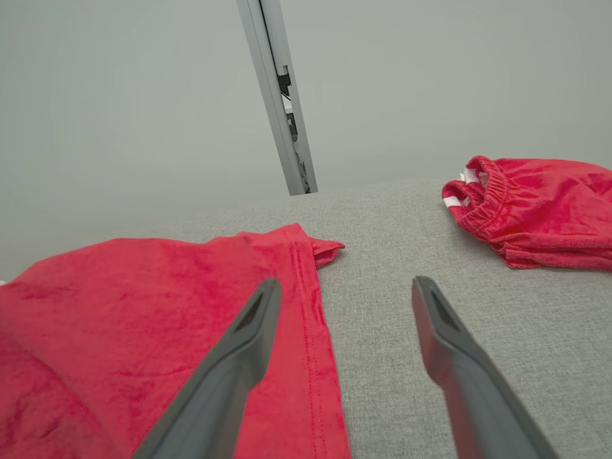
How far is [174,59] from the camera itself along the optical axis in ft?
2.068

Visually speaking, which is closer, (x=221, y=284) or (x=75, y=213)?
(x=221, y=284)

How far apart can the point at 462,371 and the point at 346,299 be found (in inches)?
6.64

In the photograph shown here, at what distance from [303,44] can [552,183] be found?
0.514 meters

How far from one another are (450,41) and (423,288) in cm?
64.7

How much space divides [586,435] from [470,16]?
65.7cm

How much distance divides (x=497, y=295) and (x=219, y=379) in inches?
8.14

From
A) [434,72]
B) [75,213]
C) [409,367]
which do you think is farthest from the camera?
[75,213]

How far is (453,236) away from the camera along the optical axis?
0.280 metres

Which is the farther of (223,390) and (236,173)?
(236,173)

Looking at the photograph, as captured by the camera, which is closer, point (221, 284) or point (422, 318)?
point (422, 318)

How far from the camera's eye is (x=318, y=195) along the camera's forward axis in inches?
16.74

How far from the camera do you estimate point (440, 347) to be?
0.257 ft

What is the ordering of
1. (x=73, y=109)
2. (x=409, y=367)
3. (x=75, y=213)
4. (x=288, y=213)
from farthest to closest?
1. (x=75, y=213)
2. (x=73, y=109)
3. (x=288, y=213)
4. (x=409, y=367)

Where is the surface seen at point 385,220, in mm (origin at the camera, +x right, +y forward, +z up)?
(80, 328, 8)

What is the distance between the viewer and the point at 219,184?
0.759 metres

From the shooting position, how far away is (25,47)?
634mm

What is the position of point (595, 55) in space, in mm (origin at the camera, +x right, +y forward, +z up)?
(551, 558, 334)

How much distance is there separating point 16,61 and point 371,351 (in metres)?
0.837

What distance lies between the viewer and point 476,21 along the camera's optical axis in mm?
557

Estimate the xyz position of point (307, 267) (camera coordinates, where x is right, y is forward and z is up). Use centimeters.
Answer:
(0.1, 25.5, -3.0)

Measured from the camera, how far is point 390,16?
22.40 inches

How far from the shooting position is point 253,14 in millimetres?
586
